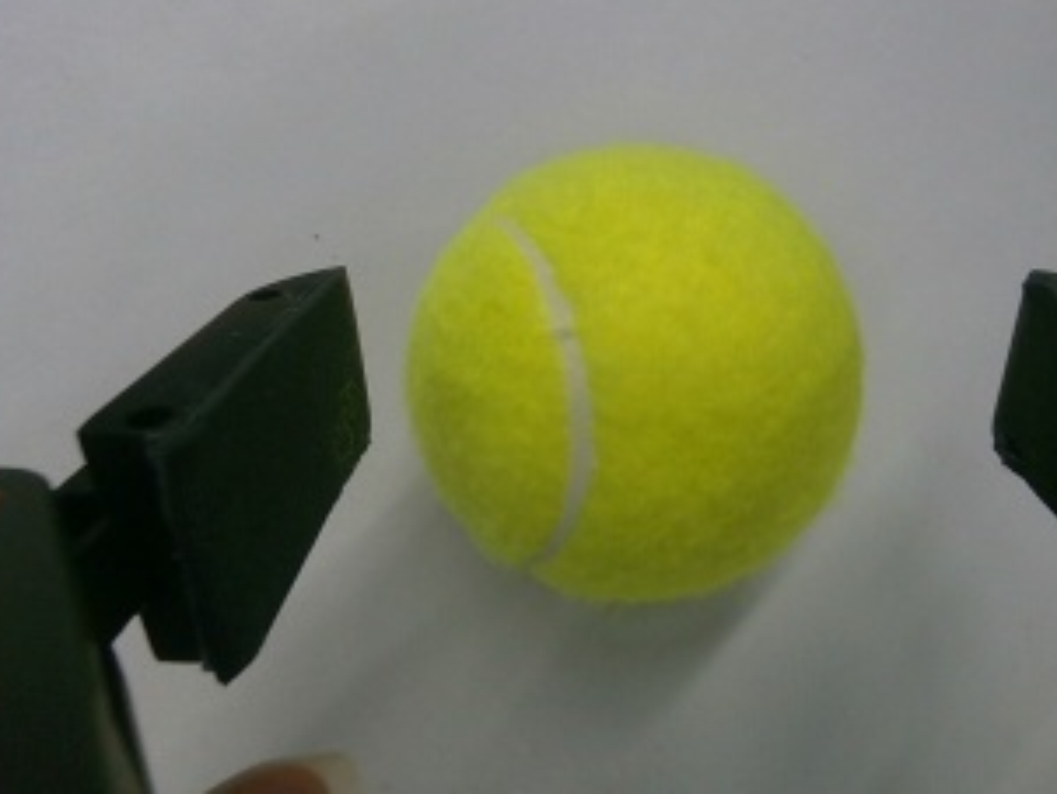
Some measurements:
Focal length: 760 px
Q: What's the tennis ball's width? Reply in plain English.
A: That'd be about 5.9 cm.
